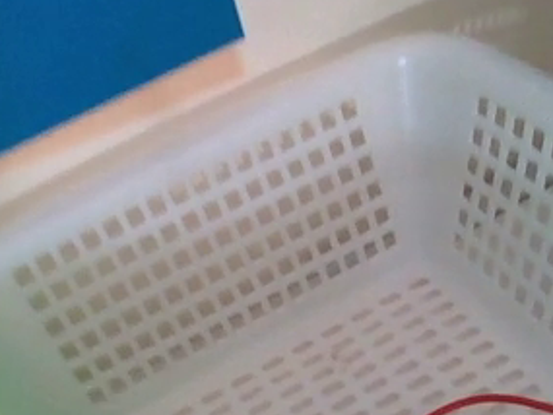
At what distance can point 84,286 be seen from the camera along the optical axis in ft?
1.044

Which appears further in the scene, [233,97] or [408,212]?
[408,212]

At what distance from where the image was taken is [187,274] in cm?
33.7

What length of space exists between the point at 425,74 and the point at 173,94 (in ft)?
0.352

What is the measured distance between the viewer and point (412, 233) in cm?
37.0

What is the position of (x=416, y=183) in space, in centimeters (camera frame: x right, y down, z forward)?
(6.3, -1.1, 35.7)

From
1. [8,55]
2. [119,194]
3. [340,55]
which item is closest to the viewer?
[8,55]

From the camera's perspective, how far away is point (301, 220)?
35.0 cm

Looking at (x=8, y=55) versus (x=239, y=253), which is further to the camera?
(x=239, y=253)

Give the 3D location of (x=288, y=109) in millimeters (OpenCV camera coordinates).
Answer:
(4, -41, 327)

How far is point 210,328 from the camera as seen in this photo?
34.9cm

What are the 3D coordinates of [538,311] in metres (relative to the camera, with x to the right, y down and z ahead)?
(0.107, 0.043, 0.318)

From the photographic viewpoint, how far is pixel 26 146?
311 mm

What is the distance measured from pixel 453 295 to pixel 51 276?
0.180 m

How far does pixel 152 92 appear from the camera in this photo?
0.325m

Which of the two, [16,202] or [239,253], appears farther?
[239,253]

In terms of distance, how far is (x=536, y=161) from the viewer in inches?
11.68

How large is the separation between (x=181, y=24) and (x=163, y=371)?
0.505ft

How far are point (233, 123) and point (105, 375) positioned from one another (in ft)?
0.413

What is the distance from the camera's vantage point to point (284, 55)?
13.62 inches

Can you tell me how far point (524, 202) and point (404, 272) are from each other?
0.077 m

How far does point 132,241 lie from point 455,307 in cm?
14.8

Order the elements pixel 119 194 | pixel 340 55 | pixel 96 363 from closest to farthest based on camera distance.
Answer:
pixel 119 194, pixel 96 363, pixel 340 55
